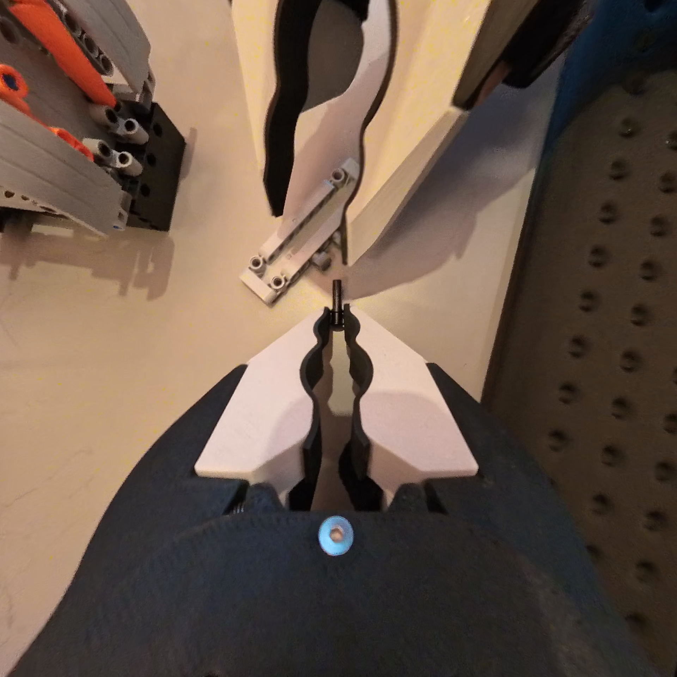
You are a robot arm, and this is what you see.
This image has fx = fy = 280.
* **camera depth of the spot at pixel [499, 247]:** 15.5cm
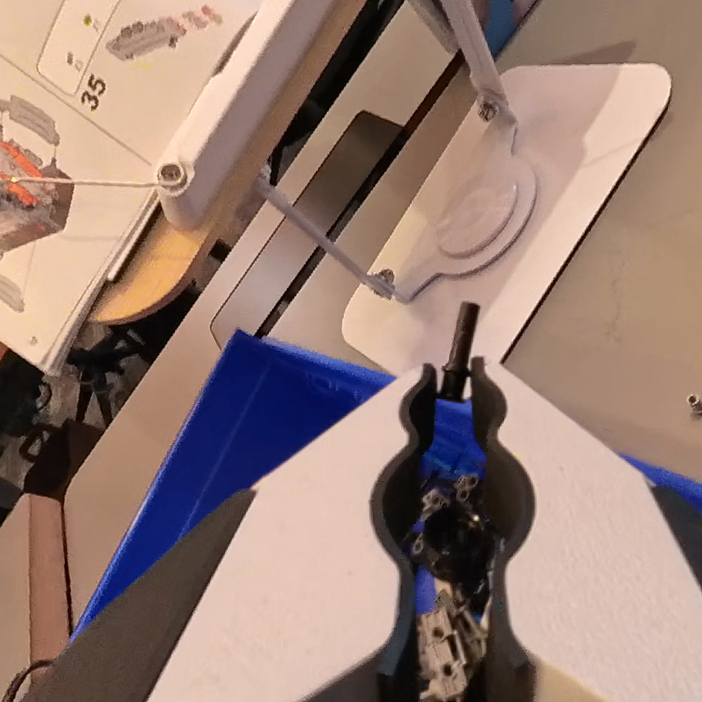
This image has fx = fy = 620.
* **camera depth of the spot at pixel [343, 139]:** 62.7cm
